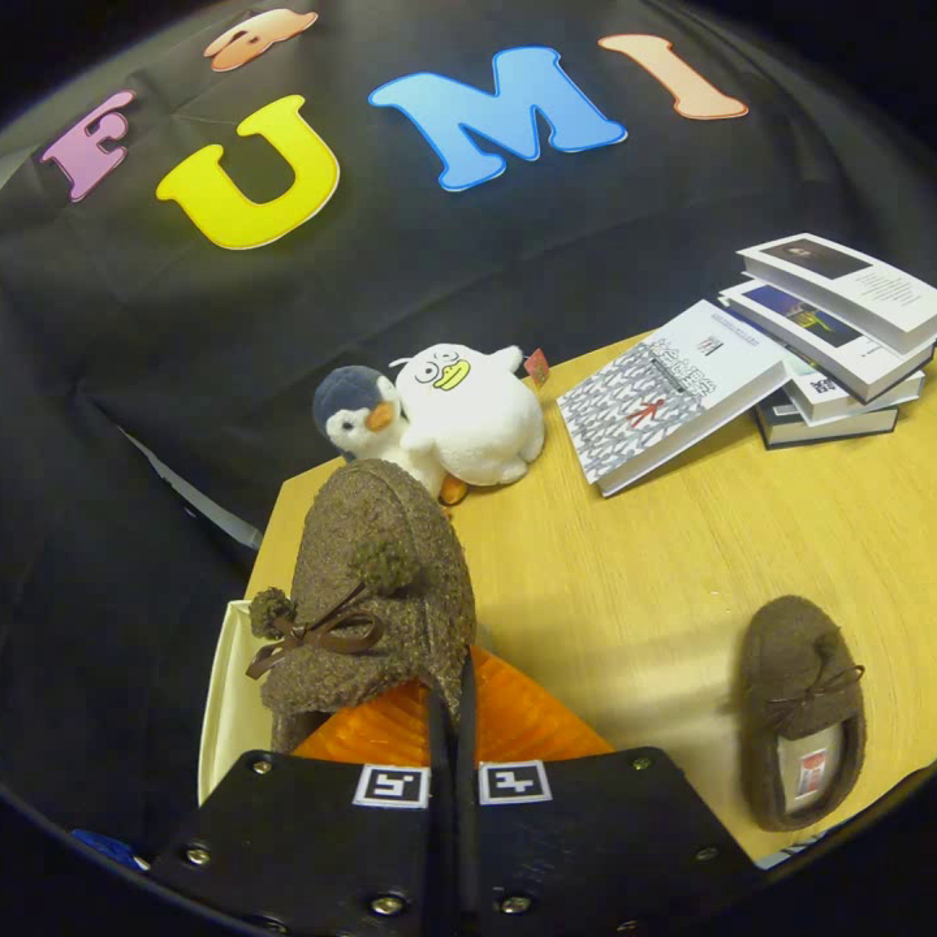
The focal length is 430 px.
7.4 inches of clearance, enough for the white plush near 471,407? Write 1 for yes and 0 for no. 1
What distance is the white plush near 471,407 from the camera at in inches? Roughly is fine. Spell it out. eighteen inches
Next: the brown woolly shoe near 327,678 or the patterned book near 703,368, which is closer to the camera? the brown woolly shoe
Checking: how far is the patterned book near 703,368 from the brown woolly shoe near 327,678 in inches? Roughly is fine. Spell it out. seventeen inches
